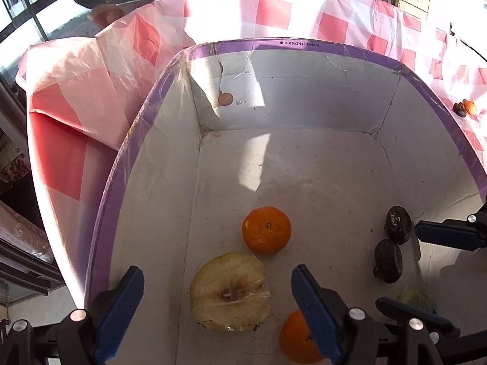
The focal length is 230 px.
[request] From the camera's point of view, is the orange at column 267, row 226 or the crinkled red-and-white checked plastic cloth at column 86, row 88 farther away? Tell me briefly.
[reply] It would be the orange.
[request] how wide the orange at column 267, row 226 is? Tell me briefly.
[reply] I'd put it at 4.1 cm.
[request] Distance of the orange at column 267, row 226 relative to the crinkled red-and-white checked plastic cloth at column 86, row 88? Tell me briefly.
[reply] Close to 16.4 cm.
